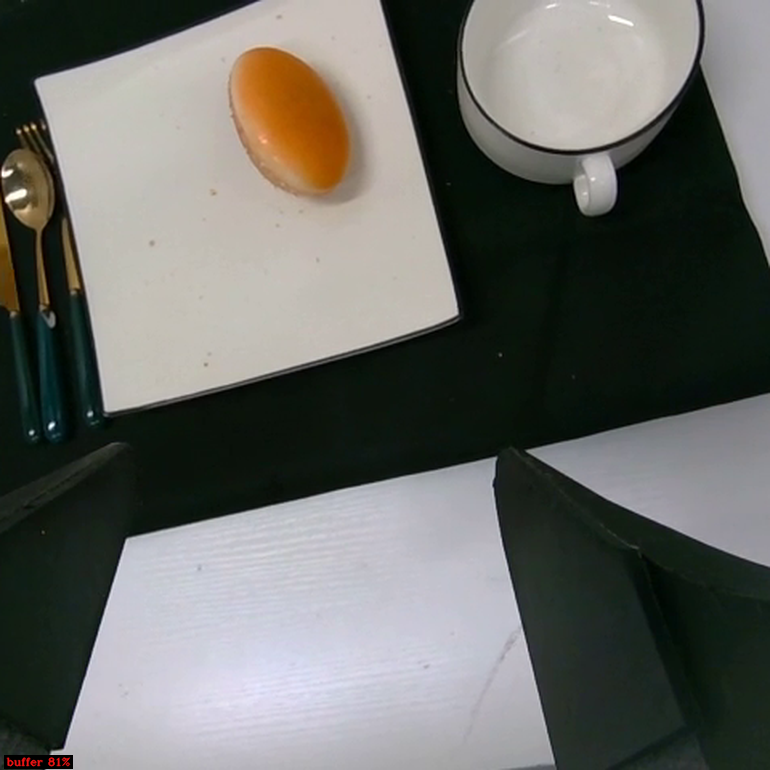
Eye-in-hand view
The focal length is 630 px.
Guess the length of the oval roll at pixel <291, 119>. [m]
0.082
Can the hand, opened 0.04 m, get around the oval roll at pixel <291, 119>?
No
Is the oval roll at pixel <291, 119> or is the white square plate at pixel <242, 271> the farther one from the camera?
white square plate
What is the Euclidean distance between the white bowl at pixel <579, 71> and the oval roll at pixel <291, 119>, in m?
0.150
